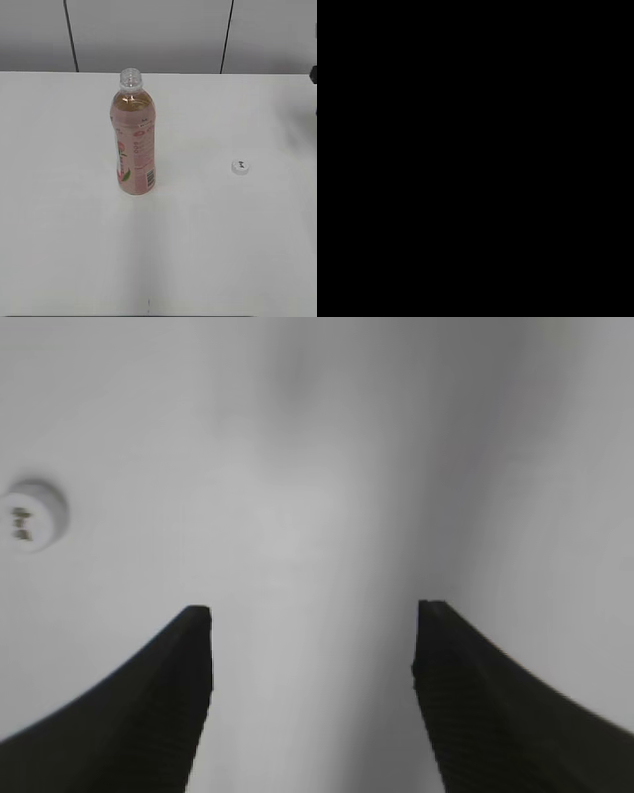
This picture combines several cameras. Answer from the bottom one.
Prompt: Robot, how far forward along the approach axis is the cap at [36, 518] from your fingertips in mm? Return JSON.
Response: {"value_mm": 109}

